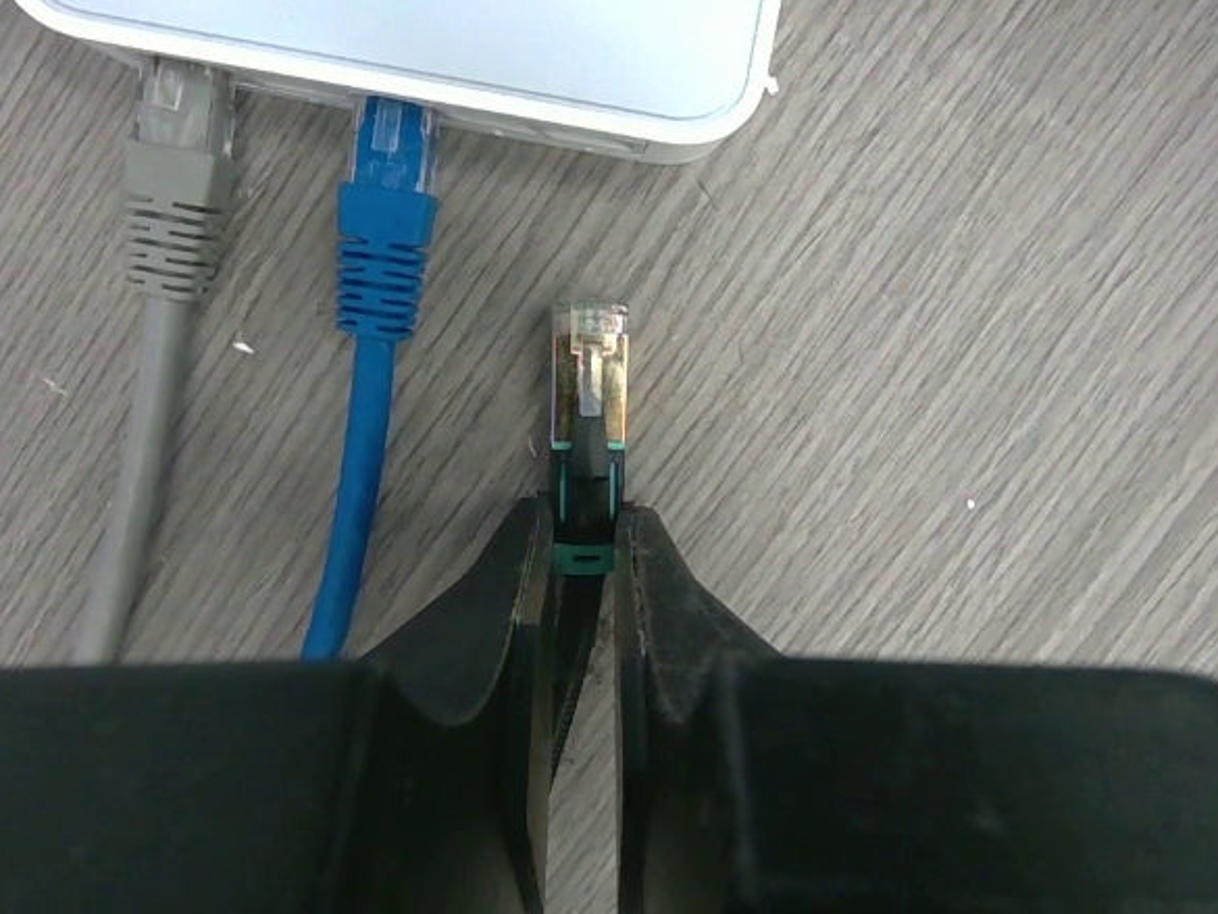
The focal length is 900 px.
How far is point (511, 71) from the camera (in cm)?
12.0
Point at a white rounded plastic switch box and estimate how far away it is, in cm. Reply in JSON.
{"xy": [573, 28], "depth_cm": 11.9}
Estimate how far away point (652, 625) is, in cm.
9.2
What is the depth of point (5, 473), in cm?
14.8
